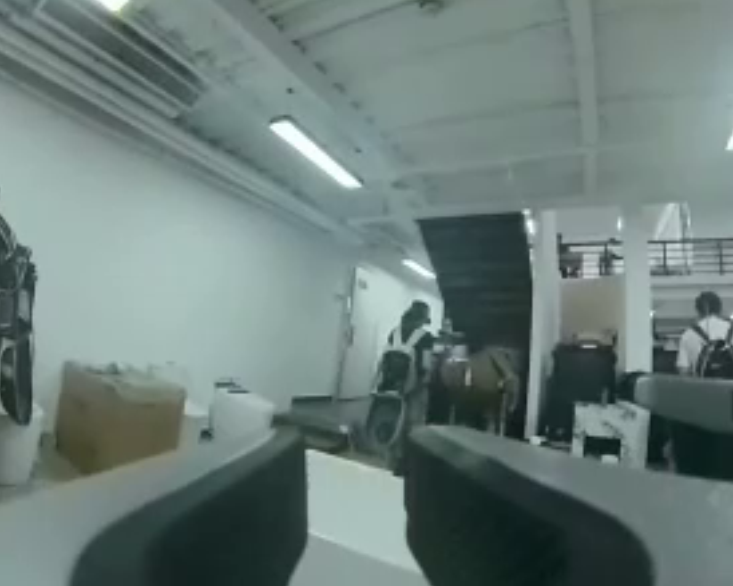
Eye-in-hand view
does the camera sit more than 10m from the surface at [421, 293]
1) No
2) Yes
1)
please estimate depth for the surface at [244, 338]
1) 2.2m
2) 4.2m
2)
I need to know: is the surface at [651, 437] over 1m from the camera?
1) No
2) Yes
2)
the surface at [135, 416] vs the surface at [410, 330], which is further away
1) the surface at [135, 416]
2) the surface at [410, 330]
2)
